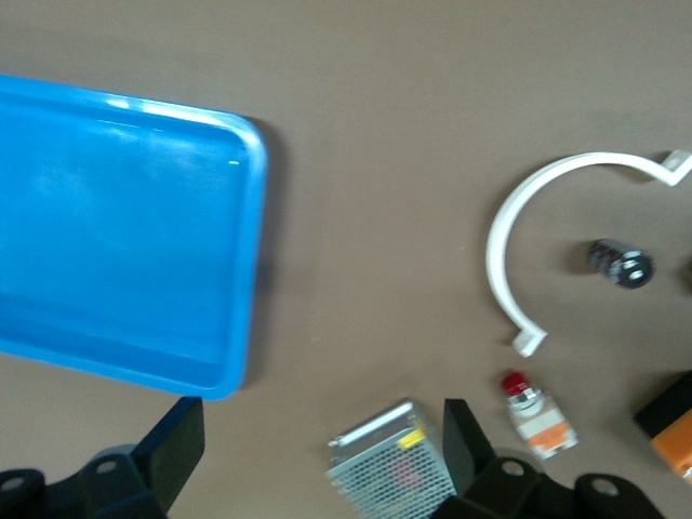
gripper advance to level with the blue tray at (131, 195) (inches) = 9.2
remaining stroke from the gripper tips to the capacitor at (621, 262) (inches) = 5.8
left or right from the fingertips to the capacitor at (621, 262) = right
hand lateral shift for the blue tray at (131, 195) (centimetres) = left: 19.3
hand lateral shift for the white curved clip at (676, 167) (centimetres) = right: 25.4
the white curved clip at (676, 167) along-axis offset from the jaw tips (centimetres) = 15.7
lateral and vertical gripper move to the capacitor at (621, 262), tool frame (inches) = right: 8.3 and up: 2.0
